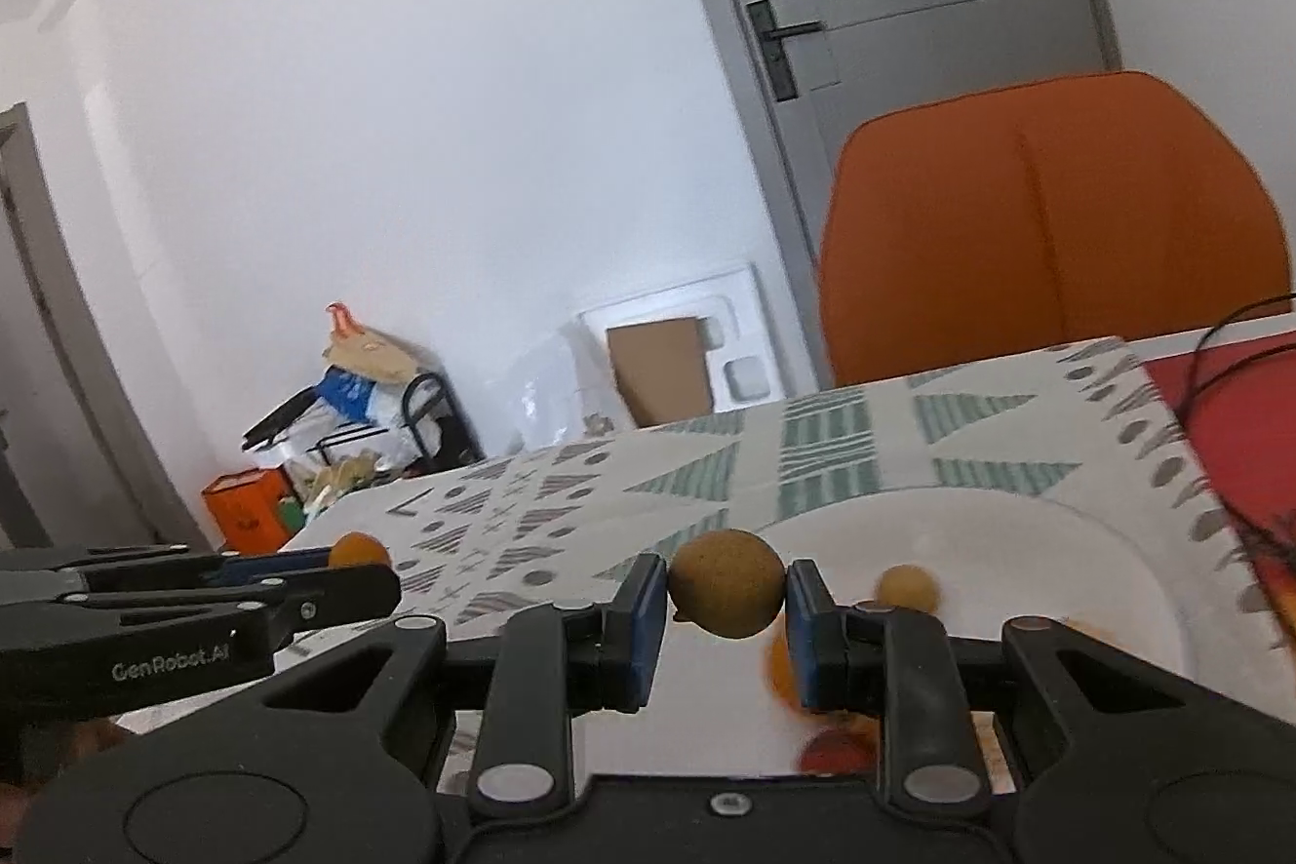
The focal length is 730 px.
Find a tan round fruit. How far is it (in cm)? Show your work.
Position in the image: (728, 575)
Edge pixels: (726, 530), (726, 637)
Apparent size = 637 − 530 = 107 px
Actual size ≈ 2.0 cm
Depth = focal length × actual size / apparent size = 730 × 2.0 / 107 = 13.6 cm
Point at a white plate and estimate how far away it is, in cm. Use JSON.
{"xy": [1004, 558], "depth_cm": 26.4}
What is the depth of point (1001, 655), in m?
0.086
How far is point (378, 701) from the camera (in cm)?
6.6
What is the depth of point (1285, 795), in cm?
4.4
